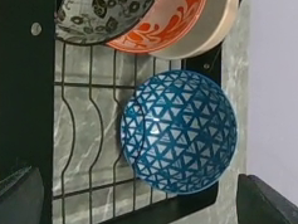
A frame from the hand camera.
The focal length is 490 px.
The width of the blue patterned bowl at pixel (178,131) is 11.6 cm.
The blue patterned bowl at pixel (178,131) lies at roughly 48.1 cm from the camera.
The cream bowl at pixel (221,5) and the blue patterned bowl at pixel (178,131) are 12.7 cm apart.
